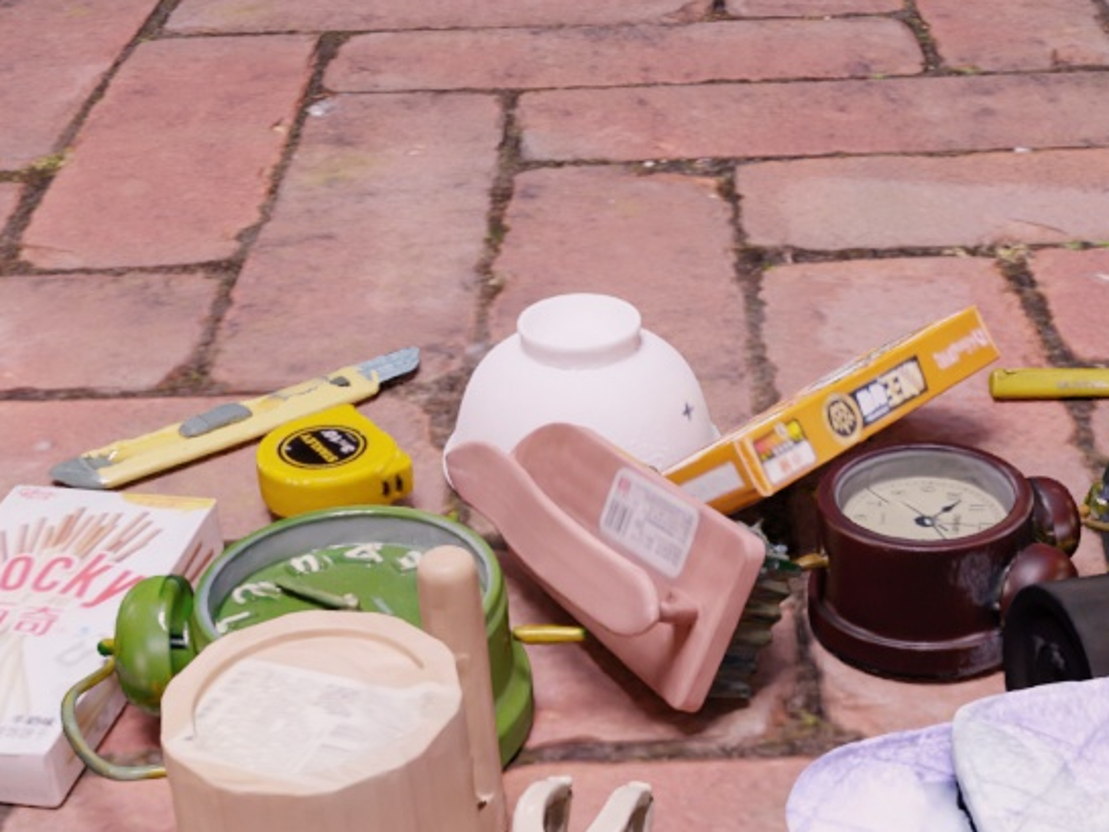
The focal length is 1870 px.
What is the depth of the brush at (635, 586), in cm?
65.8
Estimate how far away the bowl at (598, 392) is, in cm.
76.6
